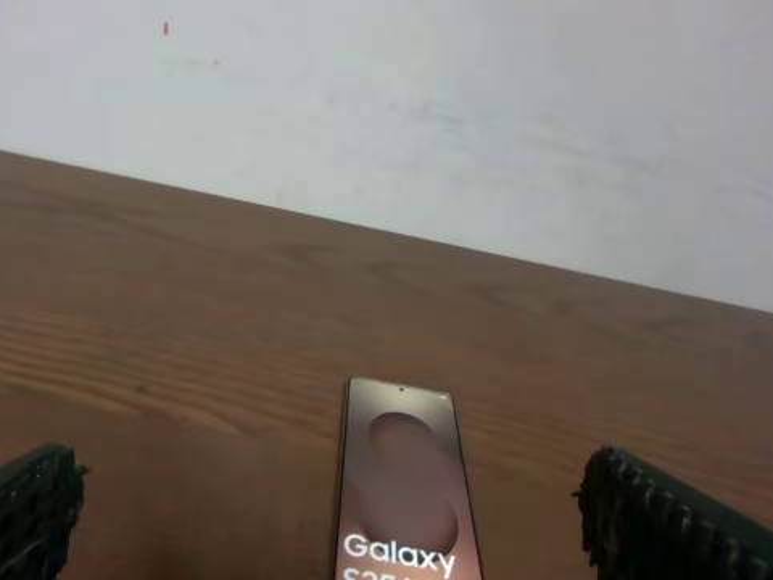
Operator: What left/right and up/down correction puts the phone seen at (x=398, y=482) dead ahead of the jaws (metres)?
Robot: right by 0.035 / down by 0.155
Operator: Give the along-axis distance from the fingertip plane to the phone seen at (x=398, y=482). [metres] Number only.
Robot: 0.147
